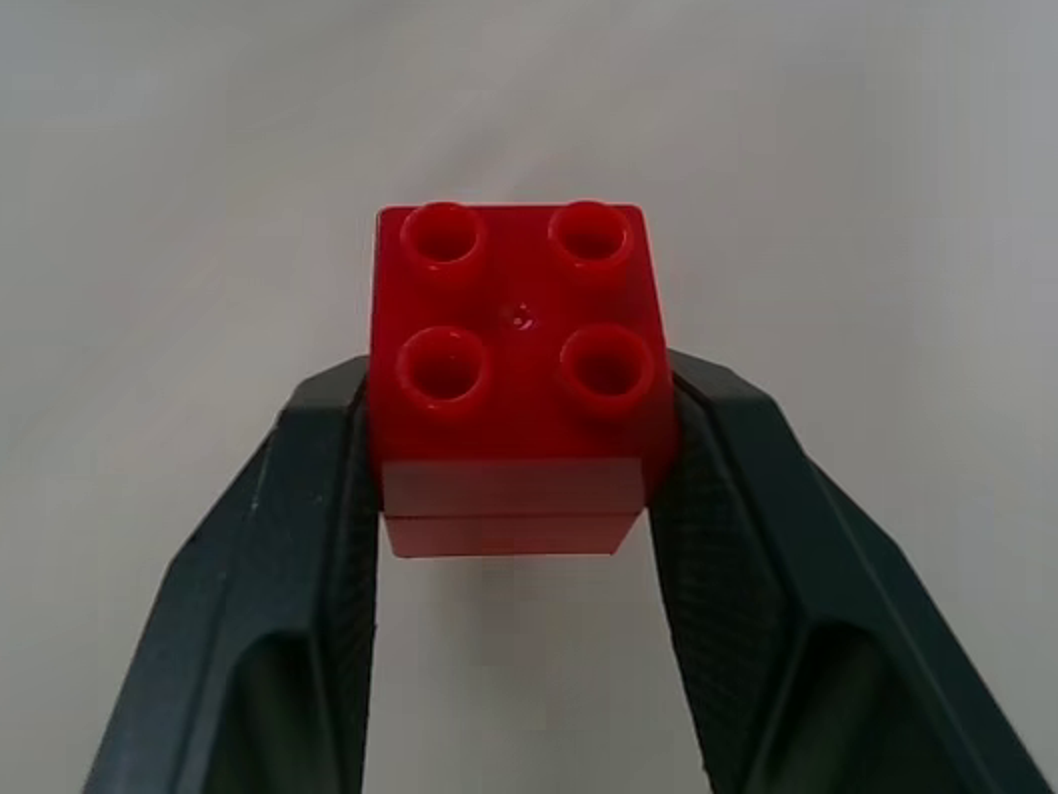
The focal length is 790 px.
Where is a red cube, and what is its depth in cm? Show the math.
Pixel: (519, 385)
Edges: (368, 380), (670, 376)
Span in pixels = √((670 − 368)² + (380 − 376)²) = 302 px
Real span ≈ 3.0 cm
Depth = focal length × real span ÷ span in pixels = 790 × 3.0 ÷ 302 = 7.8 cm
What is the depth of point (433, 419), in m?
0.075
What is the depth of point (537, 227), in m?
0.087
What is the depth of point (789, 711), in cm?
6.1
